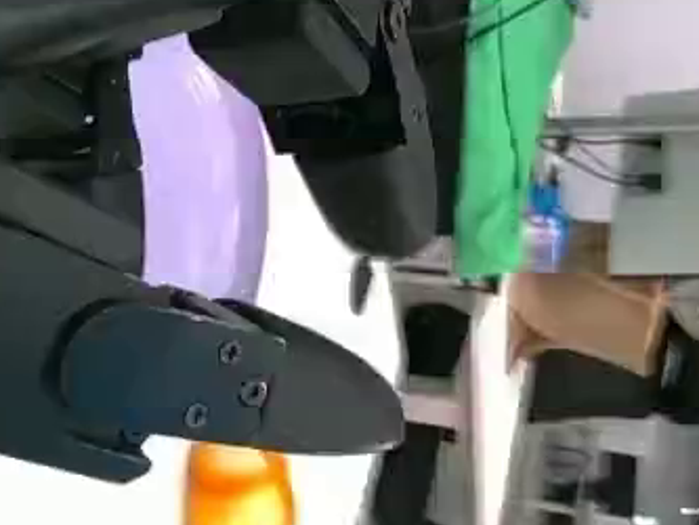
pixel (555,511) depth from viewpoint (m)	5.6
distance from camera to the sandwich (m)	Not found
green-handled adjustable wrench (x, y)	Not in the image
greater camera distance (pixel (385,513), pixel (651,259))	pixel (385,513)
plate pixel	(204,175)
